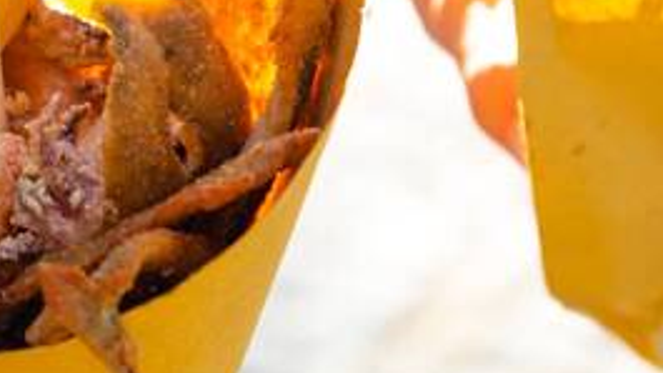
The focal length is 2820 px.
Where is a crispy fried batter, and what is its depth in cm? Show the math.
Pixel: (183, 204)
Endpoints: (1, 296), (318, 133)
Size in the image = √((318 − 1)² + (296 − 133)²) = 356 px
True size ≈ 6.1 cm
Depth = focal length × true size ÷ size in the image = 2820 × 6.1 ÷ 356 = 48.3 cm
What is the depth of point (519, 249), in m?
1.129
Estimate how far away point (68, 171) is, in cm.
49.8
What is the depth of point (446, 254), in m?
1.133
